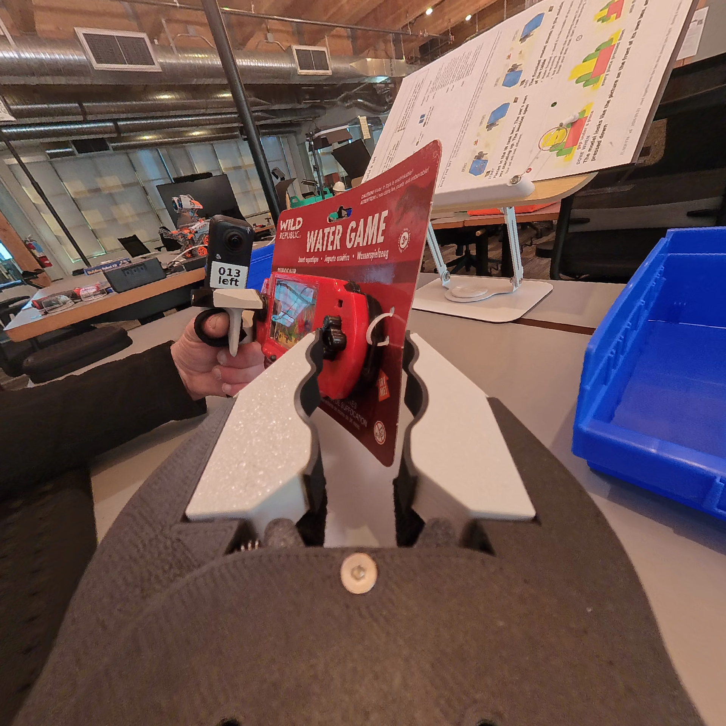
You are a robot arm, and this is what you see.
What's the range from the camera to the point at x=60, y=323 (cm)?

~72.7cm

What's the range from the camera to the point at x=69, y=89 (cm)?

~407.3cm

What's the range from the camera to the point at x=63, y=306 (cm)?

~77.6cm

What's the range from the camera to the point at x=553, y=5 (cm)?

~41.2cm

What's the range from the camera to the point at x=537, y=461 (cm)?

~7.3cm

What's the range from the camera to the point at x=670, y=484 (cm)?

~17.2cm

